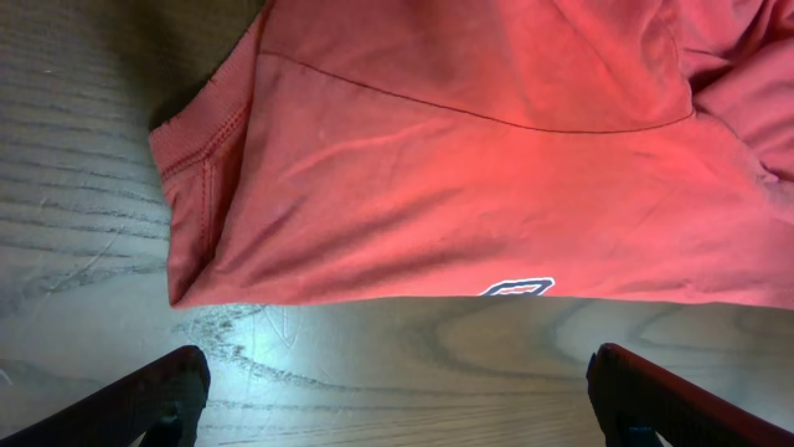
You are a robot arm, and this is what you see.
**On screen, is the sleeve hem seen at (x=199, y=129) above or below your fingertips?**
The sleeve hem seen at (x=199, y=129) appears above the fingertips in the image.

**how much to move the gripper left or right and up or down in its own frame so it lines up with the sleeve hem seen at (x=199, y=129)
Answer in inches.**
In the gripper frame, pointing the fingers straight at the sleeve hem seen at (x=199, y=129) calls for a shift of 3.0in to the left and 1.5in up.

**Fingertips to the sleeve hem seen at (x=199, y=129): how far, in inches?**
The separation between the fingertips and the sleeve hem seen at (x=199, y=129) measures 4.6in.

